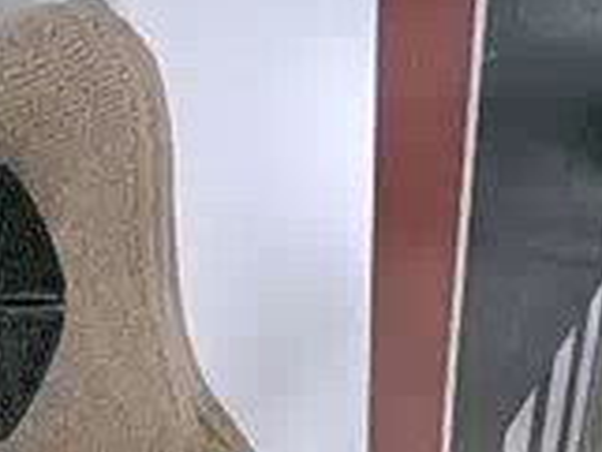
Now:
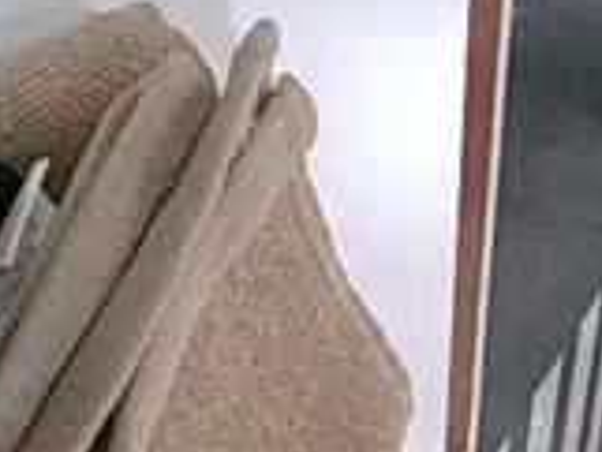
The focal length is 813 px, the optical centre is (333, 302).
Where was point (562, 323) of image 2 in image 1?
[535, 356]
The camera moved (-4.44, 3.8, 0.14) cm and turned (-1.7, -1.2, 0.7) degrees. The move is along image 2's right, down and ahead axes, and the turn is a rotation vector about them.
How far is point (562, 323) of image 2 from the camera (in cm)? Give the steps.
Same point in image 1: (535, 356)
Lens distortion: small
Corrected for the turn = (535, 356) rotated by (1.7, 1.2, -0.7) degrees = (553, 329)
Disparity in x = 553 - 562 = -9 px, too small to triangulate
Estimated depth: about 422.5 cm
